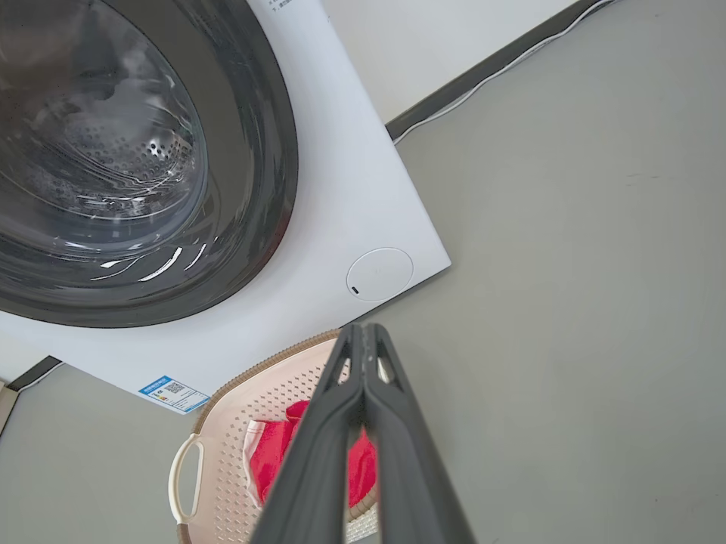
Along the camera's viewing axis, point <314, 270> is 57cm out.
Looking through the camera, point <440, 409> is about 49cm away.
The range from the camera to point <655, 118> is 59cm.
